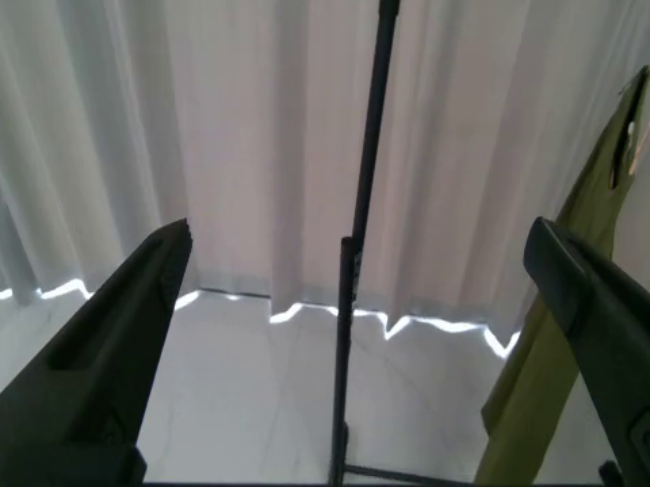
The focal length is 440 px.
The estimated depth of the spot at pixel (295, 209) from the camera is five feet.
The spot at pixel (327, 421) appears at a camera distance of four feet.
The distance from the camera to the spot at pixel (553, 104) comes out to four feet.
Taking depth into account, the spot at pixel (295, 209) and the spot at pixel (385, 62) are three feet apart.
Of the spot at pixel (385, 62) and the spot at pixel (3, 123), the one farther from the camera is the spot at pixel (3, 123).
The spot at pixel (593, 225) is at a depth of two feet.
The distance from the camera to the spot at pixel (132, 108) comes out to four feet.
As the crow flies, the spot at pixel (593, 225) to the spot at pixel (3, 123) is five feet.
